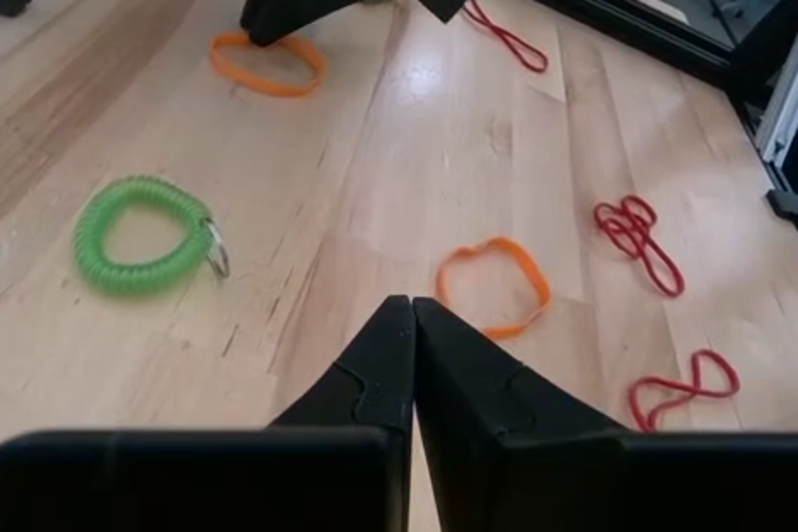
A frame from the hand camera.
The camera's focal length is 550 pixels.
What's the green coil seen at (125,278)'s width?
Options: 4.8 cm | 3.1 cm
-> 4.8 cm
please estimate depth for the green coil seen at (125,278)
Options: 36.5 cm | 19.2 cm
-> 19.2 cm
